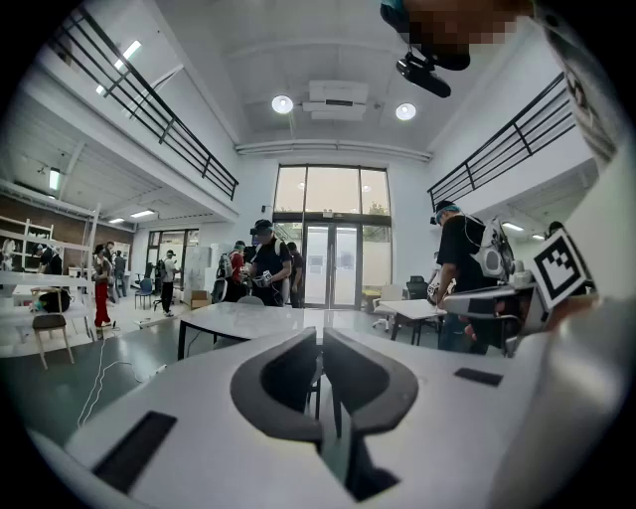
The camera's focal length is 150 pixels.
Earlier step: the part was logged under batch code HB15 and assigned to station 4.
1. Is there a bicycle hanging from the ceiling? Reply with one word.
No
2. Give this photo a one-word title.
Workshop
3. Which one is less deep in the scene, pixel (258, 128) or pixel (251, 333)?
pixel (251, 333)
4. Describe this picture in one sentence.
A fisheye view past a pair of dark gripper jaws shows a bright, high-ceilinged room where several people stand among tables, with tall glass doors at the back.
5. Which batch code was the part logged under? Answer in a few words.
Batch code HB15
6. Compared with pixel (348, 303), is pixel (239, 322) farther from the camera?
no
